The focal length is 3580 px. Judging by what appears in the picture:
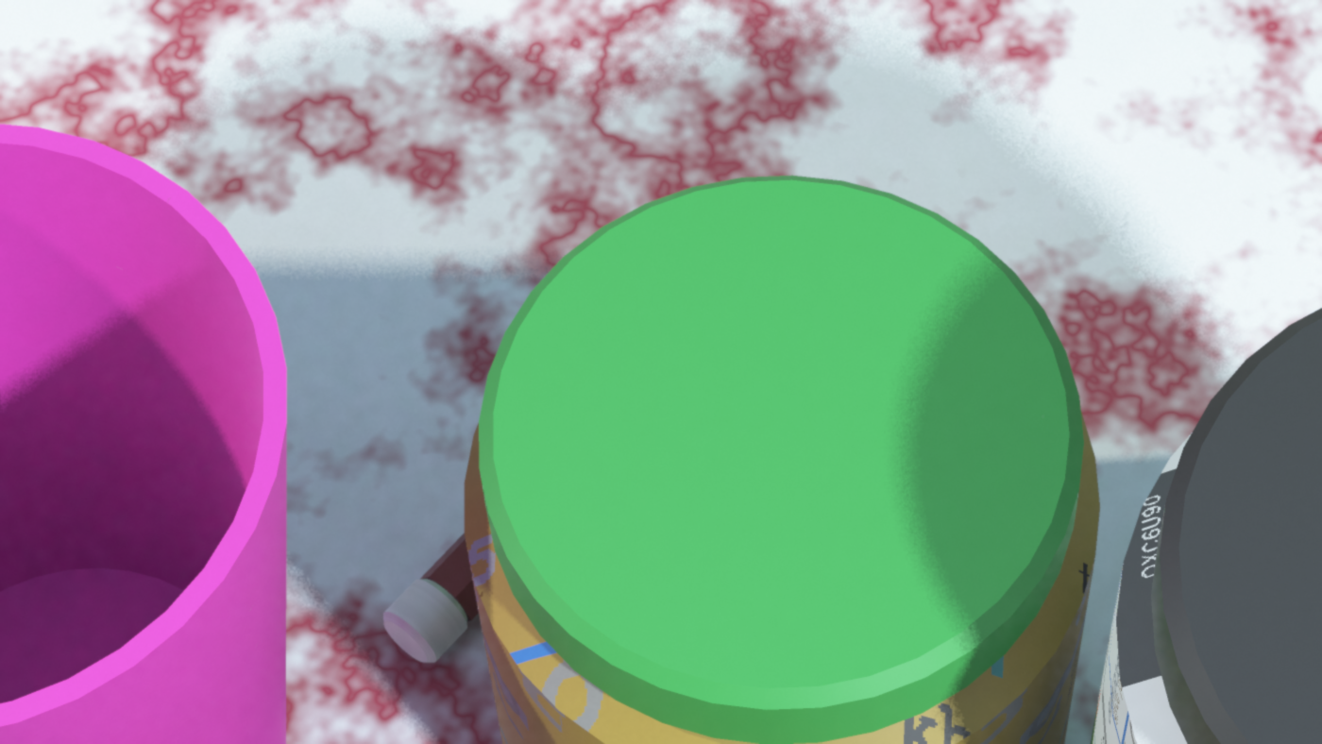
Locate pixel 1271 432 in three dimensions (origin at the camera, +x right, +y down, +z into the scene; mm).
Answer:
(70, 7, 410)

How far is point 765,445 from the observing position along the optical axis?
460mm

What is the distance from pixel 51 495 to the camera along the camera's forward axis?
542mm

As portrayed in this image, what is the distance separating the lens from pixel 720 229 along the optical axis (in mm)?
476

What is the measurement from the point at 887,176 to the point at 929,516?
0.149m

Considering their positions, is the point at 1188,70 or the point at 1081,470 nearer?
the point at 1081,470

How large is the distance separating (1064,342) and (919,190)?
37 mm

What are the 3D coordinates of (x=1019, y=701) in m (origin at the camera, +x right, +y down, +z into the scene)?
(0.047, 0.043, 0.465)

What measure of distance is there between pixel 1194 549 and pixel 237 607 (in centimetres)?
12.7

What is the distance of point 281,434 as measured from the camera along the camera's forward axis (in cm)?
45.3

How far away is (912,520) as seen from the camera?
0.454 meters

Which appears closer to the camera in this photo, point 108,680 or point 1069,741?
point 108,680

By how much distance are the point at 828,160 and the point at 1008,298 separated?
13.0cm

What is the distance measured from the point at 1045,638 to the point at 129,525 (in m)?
0.155

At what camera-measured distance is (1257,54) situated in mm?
603

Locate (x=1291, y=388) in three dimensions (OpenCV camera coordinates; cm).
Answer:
(7.3, 0.2, 41.2)

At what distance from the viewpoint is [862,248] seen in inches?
18.64

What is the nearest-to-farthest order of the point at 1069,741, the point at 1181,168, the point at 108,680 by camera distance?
the point at 108,680 → the point at 1069,741 → the point at 1181,168

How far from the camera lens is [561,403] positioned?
1.521ft

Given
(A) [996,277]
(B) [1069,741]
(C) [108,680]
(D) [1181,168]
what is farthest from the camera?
(D) [1181,168]

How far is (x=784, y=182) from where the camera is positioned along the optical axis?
479 mm

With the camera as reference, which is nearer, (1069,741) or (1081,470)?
(1081,470)
